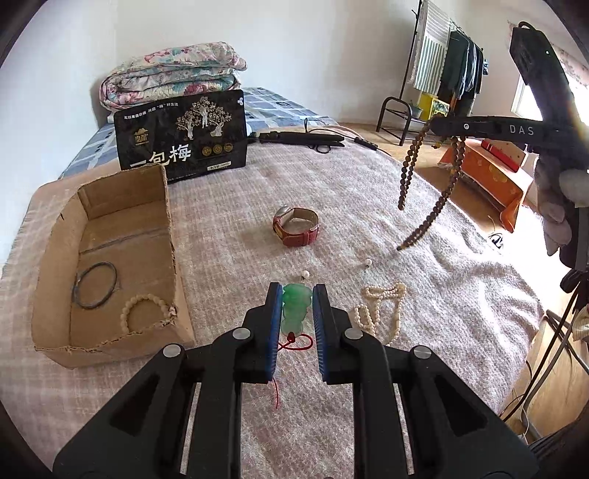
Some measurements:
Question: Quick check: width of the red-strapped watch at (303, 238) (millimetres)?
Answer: ~57 millimetres

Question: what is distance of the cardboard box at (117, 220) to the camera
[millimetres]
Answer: ~265 millimetres

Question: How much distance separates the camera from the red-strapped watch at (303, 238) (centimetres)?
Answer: ~27.5 centimetres

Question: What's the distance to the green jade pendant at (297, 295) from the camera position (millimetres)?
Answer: ~117 millimetres

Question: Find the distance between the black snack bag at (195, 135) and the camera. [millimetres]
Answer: ~341 millimetres

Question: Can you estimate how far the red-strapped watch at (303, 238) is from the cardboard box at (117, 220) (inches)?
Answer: ~11.0 inches

